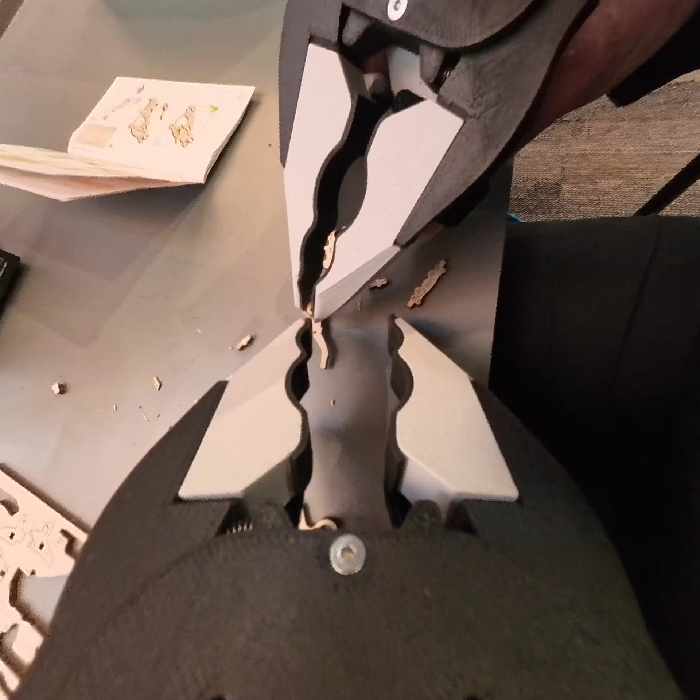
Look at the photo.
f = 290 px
**Question:** Along the optical axis, what's the offset from the surface at 117,623 to the surface at 642,259, in centimetres?
**Answer:** 13.3

**Question:** Along the optical axis, what's the offset from the surface at 40,378 to the surface at 128,55, in centimetres?
**Answer:** 7.5

**Question:** Along the optical axis, what's the offset from the surface at 362,443 to the surface at 234,259, in centimetres?
**Answer:** 4.6

